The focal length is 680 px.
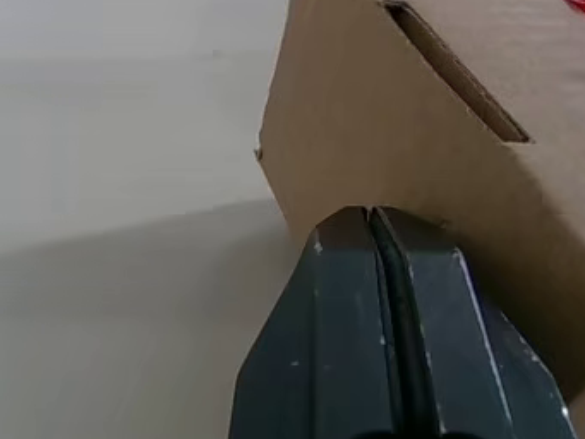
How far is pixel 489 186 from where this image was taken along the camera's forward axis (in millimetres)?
84

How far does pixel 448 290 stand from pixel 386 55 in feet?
0.151

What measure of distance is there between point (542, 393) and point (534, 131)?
0.038 meters

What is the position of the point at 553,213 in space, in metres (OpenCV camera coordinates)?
(0.029, -0.001, 0.075)

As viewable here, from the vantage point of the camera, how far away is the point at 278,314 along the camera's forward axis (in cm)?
6.9

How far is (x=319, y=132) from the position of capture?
0.402 feet

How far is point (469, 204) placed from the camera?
0.087m

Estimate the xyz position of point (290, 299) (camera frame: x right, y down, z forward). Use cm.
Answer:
(0.0, 0.8, 7.1)

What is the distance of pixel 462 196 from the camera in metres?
0.089

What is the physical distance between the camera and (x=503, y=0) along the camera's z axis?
114 millimetres

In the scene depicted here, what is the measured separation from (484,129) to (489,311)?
0.088ft

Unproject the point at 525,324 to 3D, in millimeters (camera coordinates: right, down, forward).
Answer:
(27, 12, 79)

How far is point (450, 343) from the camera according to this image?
0.062m

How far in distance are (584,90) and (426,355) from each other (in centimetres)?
5.8

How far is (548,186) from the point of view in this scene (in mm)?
77

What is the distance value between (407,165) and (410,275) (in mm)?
33

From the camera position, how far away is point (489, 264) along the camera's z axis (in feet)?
0.275
